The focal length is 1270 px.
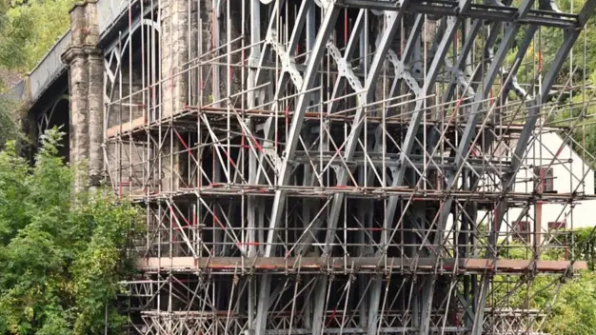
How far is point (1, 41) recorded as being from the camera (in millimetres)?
36147

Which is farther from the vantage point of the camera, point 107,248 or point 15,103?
point 15,103

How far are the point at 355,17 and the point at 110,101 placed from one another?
26.6 ft

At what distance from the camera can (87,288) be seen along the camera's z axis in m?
27.1

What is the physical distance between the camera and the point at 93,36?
36649 mm

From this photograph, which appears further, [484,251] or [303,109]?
[484,251]

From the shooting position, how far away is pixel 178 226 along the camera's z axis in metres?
26.4

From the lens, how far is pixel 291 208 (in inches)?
1077

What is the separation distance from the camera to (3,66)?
38210mm

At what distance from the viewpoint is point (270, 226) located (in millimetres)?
25500

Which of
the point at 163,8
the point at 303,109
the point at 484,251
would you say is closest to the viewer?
the point at 303,109

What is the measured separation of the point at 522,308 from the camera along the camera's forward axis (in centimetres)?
3037

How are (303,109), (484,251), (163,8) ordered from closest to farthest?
(303,109) → (163,8) → (484,251)

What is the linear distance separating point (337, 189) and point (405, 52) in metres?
3.81

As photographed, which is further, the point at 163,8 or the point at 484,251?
the point at 484,251

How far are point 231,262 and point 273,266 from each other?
88 centimetres

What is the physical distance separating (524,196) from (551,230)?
51.9 inches

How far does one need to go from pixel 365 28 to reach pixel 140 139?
628 centimetres

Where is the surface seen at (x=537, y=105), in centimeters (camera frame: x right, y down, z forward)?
(495, -129, 2628)

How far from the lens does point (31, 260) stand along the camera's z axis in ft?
88.7

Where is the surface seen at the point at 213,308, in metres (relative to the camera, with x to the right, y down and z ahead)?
(-1.72, 2.89, 26.03)

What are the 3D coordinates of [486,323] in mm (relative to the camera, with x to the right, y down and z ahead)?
(4452, 3667, 29975)

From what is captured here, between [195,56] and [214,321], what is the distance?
6015 millimetres
